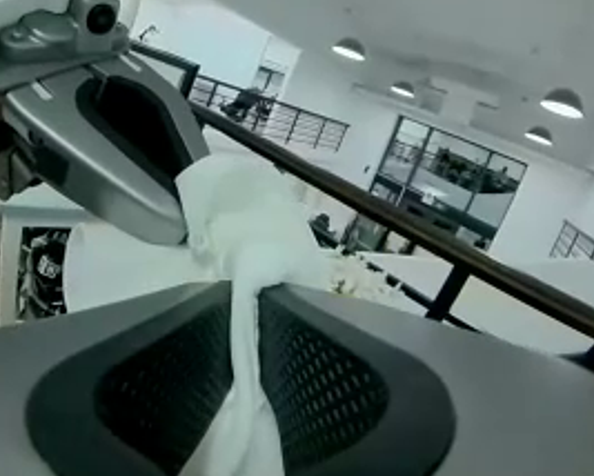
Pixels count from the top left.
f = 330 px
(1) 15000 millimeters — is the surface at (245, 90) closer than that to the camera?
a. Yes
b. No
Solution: a
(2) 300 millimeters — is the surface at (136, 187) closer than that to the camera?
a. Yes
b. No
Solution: a
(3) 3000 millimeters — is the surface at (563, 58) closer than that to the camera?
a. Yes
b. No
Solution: b
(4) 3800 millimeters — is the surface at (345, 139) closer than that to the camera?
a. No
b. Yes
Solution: a
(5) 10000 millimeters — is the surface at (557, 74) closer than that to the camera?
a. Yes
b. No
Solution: a
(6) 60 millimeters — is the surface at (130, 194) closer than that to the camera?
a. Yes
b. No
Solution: b
